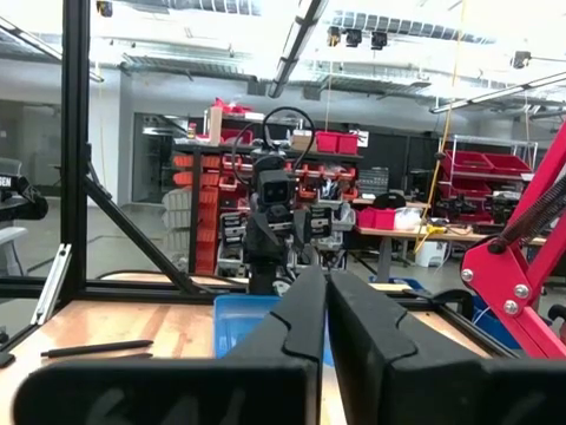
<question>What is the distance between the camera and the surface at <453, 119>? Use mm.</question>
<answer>Approximately 5007mm.</answer>
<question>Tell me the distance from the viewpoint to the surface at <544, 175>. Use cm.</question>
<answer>Around 24.1cm.</answer>
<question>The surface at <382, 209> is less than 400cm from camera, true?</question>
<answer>yep</answer>
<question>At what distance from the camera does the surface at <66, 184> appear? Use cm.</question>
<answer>That's 68.1cm.</answer>
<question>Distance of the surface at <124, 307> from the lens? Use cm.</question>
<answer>69.8cm from the camera.</answer>
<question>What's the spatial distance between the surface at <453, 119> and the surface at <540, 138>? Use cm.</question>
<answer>115.4cm or so.</answer>
